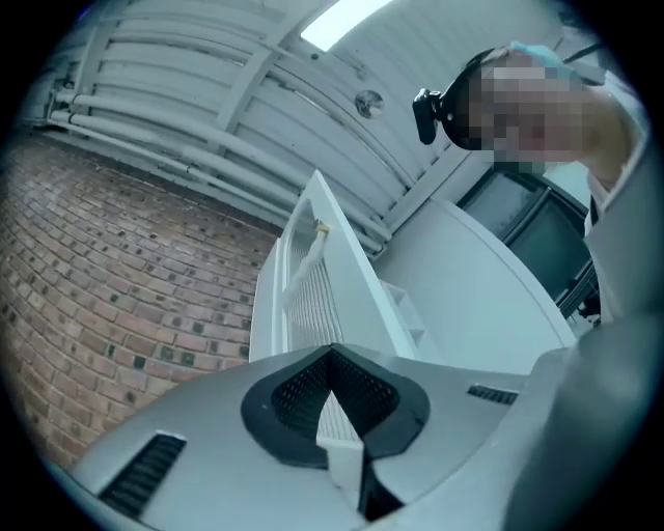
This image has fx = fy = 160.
- Which has more distance from the camera: the spot at pixel (x=404, y=168) or the spot at pixel (x=459, y=345)?
- the spot at pixel (x=404, y=168)
- What's the spatial distance between the spot at pixel (x=404, y=168) and the spot at pixel (x=238, y=159)? Roughly is fine. Spell it out.
- one hundred sixty-two centimetres
- From this vantage point, how far off is the spot at pixel (x=238, y=159)? Roughly is fine. Spell it out.
- one hundred eight centimetres
- Estimate the camera's range to the spot at pixel (x=389, y=243). Roughly is fine. Spell it out.
- one hundred seventy-nine centimetres
- how far is the spot at pixel (x=399, y=259) from the spot at pixel (x=272, y=166) in real life
Roughly is fine. Spell it out.
- one hundred forty-five centimetres
- Depth to the spot at pixel (x=399, y=259), please. Roughly is fine. Spell it out.
- one hundred sixty-one centimetres
- I need the actual distance from the spot at pixel (x=389, y=243) to the spot at pixel (x=459, y=345), not the on-screen one. Roughly is fine. Spell it out.
- one hundred twenty-seven centimetres
- Camera-to-spot at pixel (x=397, y=145) range? Roughly is fine. Spell it out.
- one hundred twenty-six centimetres
